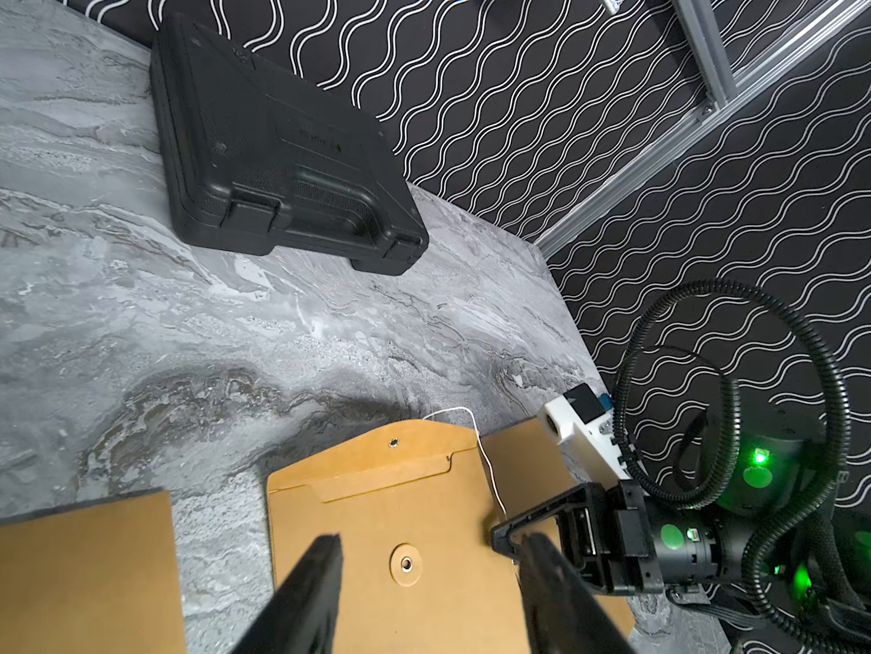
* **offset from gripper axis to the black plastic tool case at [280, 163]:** 4.7 in left, 2.4 in up.
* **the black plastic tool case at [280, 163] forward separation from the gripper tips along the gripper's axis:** 10.6 in.
